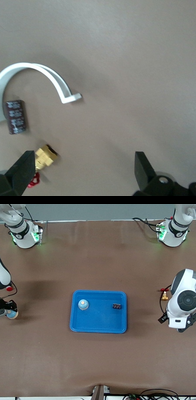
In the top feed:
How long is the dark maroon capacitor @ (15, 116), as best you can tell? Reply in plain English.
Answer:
At full length, the dark maroon capacitor @ (15, 116) measures close to 6.2 centimeters.
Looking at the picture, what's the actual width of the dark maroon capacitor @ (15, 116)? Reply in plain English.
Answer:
The width of the dark maroon capacitor @ (15, 116) is 3.2 centimeters.
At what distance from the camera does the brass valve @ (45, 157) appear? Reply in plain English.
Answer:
The camera sees the brass valve @ (45, 157) at a depth of 30.7 centimeters.
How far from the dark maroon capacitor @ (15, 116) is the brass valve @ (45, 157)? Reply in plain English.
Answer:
The segment joining the brass valve @ (45, 157) and the dark maroon capacitor @ (15, 116) has a length of 9.2 centimeters.
